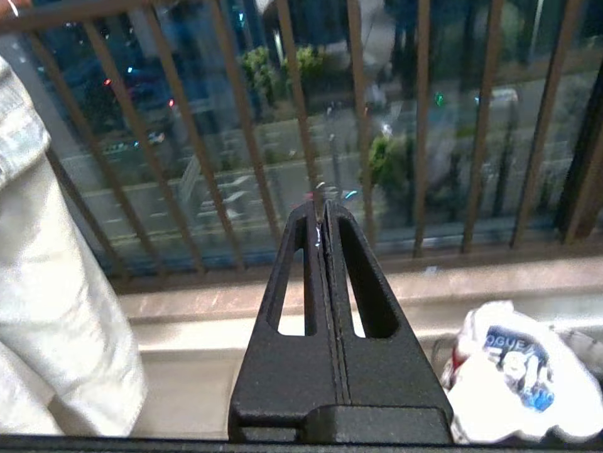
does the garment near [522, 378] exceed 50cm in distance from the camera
yes
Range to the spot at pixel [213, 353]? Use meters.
~1.289m
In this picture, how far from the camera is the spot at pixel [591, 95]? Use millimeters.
~876mm
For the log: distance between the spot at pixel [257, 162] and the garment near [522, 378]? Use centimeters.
~71.0cm
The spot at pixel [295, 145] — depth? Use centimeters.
~97.2cm
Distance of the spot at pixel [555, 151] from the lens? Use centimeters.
~95.4cm
